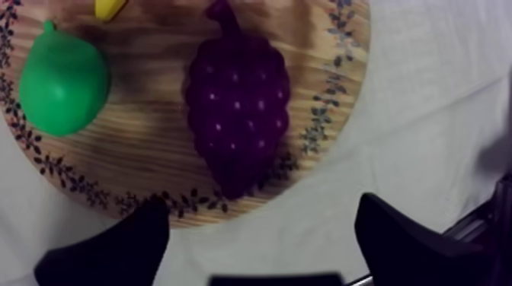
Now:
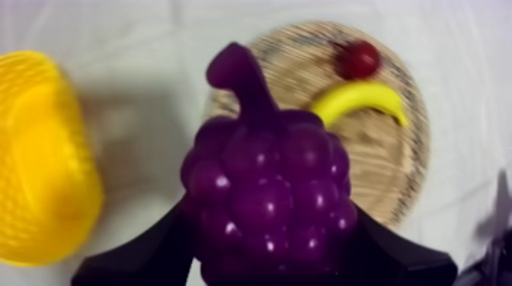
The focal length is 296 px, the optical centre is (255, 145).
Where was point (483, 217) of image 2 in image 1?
[488, 138]
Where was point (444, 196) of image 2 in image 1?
[416, 103]
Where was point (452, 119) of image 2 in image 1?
out of view
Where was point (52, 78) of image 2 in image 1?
out of view
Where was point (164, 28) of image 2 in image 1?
out of view
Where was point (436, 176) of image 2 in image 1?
[395, 67]
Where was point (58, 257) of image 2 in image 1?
out of view
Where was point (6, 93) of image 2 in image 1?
out of view
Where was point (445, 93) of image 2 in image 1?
out of view
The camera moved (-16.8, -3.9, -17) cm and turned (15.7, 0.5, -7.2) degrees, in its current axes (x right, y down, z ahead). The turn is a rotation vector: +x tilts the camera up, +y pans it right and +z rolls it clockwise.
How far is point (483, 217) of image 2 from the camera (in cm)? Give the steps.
In image 1: (488, 138)
Lens distortion: too large to triangulate
Depth: about 43.6 cm
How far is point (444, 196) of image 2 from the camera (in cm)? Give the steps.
In image 1: (416, 103)
Lens distortion: too large to triangulate
Depth: about 41.8 cm
